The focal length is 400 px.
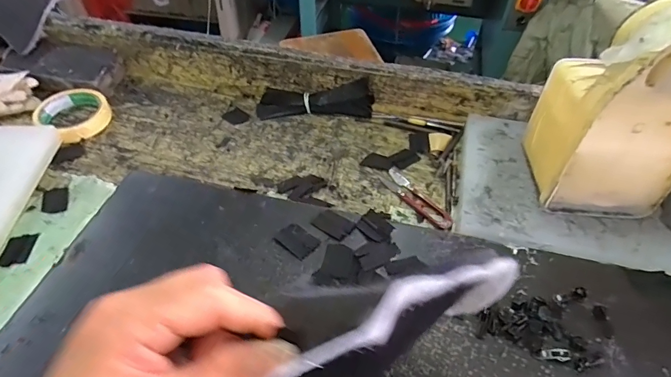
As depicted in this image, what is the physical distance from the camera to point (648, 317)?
1.170 ft

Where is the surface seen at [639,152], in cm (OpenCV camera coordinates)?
(29.0, -3.4, 37.8)

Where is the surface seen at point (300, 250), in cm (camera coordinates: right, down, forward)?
(-3.5, 6.3, 40.2)

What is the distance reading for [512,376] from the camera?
1.058 feet

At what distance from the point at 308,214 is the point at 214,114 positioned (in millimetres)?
261

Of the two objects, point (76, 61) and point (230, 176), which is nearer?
point (230, 176)

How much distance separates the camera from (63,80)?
604 millimetres

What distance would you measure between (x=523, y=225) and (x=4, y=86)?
2.326 feet

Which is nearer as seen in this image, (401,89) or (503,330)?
(503,330)

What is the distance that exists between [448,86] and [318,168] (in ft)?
0.678

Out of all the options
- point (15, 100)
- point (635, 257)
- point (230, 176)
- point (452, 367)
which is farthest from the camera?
point (15, 100)

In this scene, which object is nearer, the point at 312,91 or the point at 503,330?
the point at 503,330

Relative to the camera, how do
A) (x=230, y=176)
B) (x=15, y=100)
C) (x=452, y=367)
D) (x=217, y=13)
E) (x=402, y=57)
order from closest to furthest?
1. (x=452, y=367)
2. (x=230, y=176)
3. (x=15, y=100)
4. (x=217, y=13)
5. (x=402, y=57)

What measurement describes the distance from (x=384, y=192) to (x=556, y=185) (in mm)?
186

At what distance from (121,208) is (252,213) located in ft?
0.457

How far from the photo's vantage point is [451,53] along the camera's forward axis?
2.100 m

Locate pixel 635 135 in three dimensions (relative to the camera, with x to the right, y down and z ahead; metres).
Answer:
(0.278, -0.049, 0.367)

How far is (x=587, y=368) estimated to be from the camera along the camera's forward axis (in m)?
0.328

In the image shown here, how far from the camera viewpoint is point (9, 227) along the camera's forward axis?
0.442m

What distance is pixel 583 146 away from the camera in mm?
368

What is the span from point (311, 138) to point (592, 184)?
0.338m

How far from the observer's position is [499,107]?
0.535 m

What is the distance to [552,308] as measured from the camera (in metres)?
0.362
